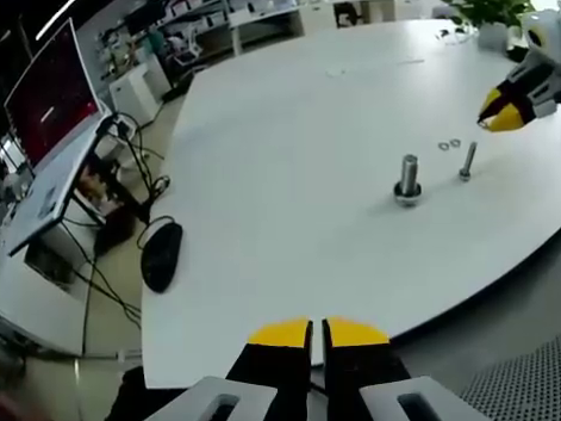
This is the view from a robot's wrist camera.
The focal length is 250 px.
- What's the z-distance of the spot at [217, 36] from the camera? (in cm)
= 378.0
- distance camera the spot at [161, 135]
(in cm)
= 255.4
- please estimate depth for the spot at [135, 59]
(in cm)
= 313.4
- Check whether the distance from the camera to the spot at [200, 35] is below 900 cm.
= Yes.
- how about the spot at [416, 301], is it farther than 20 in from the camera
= No.
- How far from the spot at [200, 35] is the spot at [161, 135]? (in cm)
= 270.0
